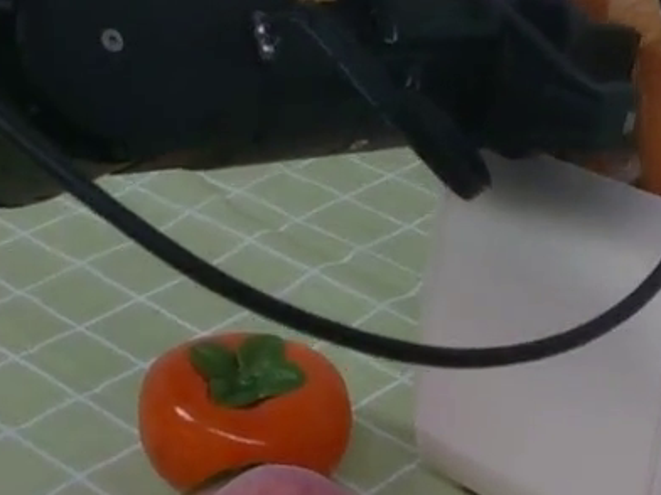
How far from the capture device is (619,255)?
1.705 ft

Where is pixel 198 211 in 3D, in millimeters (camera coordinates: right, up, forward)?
(-73, 20, 855)

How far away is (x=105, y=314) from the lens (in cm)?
76.1

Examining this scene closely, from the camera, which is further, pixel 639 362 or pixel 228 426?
pixel 228 426

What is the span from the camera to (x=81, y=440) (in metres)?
0.670

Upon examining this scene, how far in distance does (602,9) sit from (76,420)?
30.4cm

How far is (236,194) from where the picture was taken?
0.875 m

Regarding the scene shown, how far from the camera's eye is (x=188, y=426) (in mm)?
599

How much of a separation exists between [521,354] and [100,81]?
176 mm

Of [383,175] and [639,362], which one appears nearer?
[639,362]

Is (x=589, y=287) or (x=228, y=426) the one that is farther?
(x=228, y=426)

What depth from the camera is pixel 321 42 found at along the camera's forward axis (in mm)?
441

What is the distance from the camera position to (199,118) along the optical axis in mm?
421

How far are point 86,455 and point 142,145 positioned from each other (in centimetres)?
27.8

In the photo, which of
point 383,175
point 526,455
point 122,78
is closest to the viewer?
point 122,78

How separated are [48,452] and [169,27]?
11.73 inches

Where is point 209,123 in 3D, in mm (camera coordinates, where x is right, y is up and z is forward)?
(-33, 34, 423)

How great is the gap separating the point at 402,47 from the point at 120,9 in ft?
0.308

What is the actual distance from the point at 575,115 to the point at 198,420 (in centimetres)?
19.9

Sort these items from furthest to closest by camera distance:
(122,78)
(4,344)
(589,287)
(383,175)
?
(383,175) > (4,344) > (589,287) > (122,78)

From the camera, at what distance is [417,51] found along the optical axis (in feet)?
1.535

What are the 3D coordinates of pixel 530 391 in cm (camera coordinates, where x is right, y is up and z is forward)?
(7.5, -5.4, 56.8)

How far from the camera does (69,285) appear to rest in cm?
78.8
